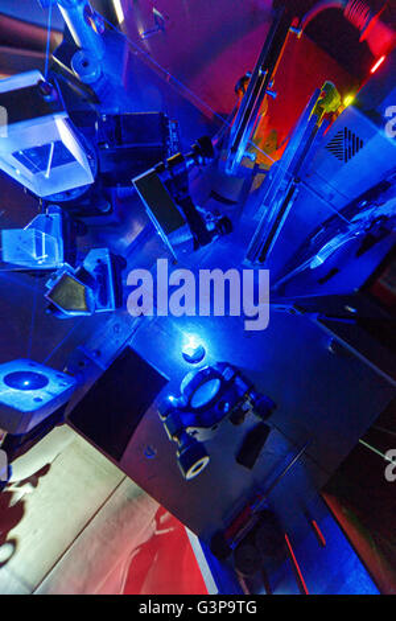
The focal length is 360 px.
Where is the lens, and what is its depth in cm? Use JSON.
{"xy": [25, 381], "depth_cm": 20.3}
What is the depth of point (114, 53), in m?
0.25
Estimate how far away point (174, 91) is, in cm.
25.7
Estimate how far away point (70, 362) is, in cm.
24.2
